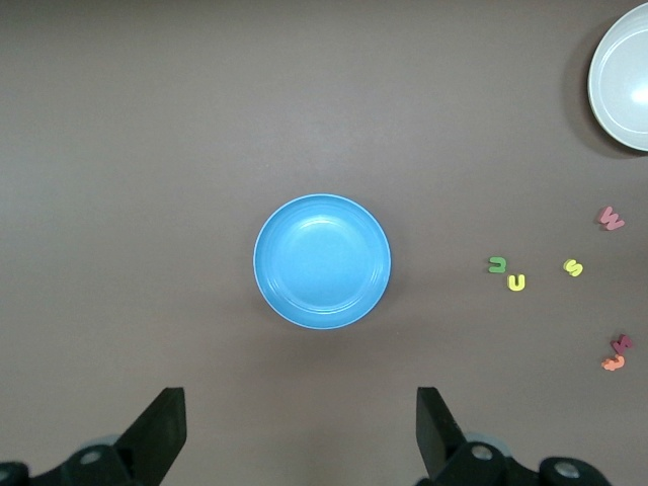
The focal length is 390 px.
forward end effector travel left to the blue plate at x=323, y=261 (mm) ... 422
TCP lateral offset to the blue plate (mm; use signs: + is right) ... +4
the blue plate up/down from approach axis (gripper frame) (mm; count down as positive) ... -4
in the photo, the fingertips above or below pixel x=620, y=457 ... above
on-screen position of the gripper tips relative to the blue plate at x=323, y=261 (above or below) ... below
